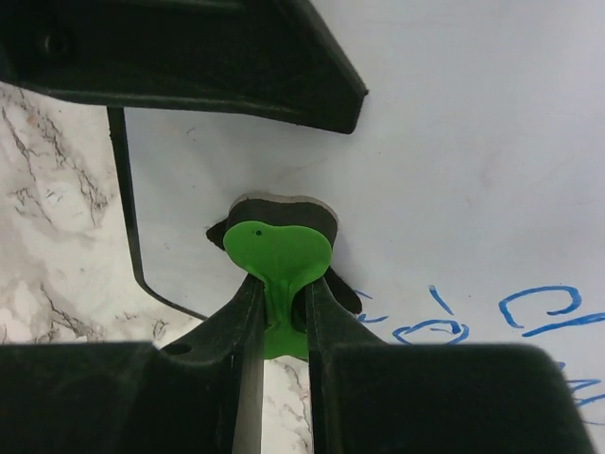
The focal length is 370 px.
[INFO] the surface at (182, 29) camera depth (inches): 3.1
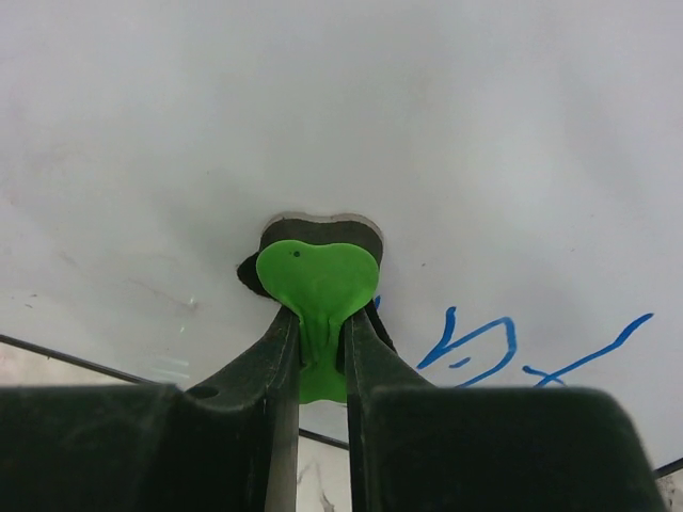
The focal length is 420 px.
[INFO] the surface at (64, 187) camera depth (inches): 5.9
